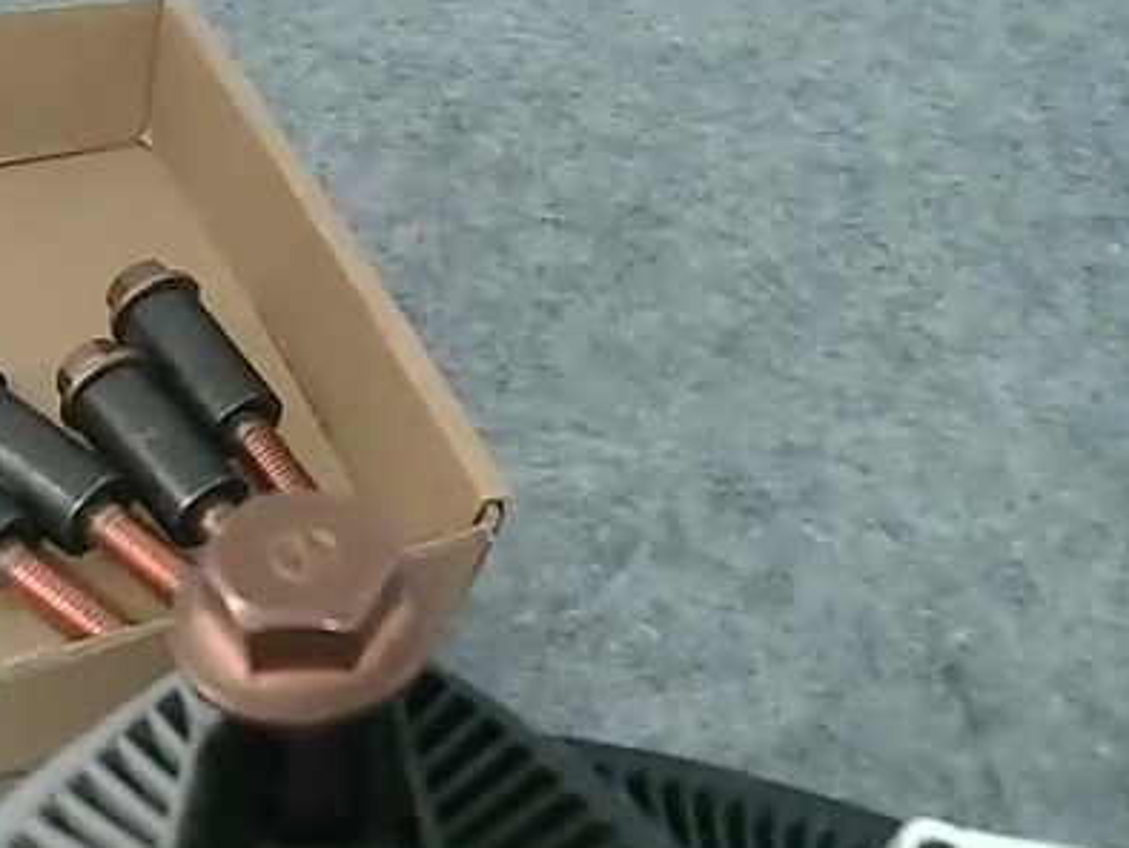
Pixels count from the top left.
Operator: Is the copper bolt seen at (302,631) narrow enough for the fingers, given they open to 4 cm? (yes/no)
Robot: yes
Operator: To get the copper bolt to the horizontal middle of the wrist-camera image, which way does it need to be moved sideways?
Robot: right
